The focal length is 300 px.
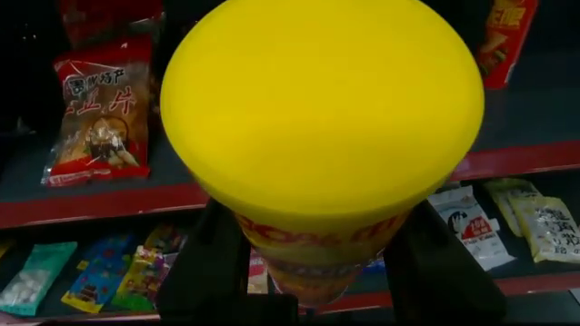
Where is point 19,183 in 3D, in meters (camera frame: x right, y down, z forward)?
(-0.471, 0.036, 0.509)

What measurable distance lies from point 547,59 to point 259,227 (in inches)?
31.08

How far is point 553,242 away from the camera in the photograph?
2.315 feet

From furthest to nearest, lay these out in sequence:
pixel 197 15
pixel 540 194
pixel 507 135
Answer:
1. pixel 540 194
2. pixel 197 15
3. pixel 507 135

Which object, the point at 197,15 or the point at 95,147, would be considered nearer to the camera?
the point at 95,147

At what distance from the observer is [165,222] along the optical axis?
0.919 m

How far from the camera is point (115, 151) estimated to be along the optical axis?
46.0cm

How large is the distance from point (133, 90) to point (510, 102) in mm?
637

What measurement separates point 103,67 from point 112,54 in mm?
31

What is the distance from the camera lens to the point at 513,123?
1.450 feet

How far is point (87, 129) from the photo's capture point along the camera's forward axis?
476 mm

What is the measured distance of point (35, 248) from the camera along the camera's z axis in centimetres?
89.2

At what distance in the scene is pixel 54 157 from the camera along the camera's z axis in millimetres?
504

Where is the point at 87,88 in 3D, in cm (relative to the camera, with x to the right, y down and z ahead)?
(-35.0, -12.9, 50.9)

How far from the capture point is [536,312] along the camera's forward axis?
3.161ft

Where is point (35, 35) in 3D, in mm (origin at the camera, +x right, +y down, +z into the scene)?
(-526, -264, 612)

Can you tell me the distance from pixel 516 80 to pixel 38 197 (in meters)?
0.851

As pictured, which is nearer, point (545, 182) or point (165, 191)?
point (165, 191)

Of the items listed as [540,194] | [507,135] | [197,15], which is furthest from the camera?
[540,194]

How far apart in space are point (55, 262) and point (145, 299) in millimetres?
348

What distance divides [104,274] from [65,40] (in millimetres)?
601

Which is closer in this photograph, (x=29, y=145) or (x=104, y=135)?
(x=104, y=135)

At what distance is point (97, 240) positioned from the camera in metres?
0.897
